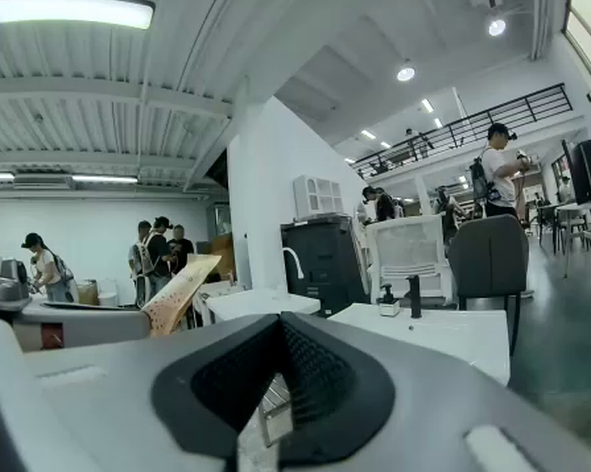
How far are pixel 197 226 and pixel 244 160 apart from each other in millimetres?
3341

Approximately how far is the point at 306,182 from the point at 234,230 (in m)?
1.367

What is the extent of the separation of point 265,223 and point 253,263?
0.355 m

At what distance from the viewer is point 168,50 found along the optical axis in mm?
1070

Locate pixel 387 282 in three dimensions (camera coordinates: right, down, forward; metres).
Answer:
(0.574, 0.298, 1.196)

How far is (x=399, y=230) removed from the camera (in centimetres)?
108.3

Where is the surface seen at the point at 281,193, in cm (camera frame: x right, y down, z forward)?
(-20.7, -65.1, 295.5)

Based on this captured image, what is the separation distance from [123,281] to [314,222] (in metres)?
4.298

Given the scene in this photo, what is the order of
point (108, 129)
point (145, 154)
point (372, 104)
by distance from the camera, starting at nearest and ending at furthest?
point (108, 129) < point (145, 154) < point (372, 104)

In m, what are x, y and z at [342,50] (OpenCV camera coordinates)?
(1.293, -4.616, 3.749)

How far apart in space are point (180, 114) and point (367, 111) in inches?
217.38

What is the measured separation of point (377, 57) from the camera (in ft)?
12.691

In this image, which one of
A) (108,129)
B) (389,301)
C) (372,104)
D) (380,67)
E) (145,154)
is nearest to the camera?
(389,301)

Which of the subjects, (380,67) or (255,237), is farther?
(380,67)

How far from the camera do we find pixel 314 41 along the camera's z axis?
1092 mm

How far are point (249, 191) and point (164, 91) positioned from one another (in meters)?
1.439

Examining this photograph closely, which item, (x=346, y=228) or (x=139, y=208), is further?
(x=139, y=208)

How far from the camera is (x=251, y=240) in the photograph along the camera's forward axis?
1.692 meters

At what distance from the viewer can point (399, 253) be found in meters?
1.143

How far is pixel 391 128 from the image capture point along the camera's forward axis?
5.510 metres

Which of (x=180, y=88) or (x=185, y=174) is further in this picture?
(x=185, y=174)

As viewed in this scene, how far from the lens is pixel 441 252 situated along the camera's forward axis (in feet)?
3.335

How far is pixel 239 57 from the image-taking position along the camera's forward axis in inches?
53.57
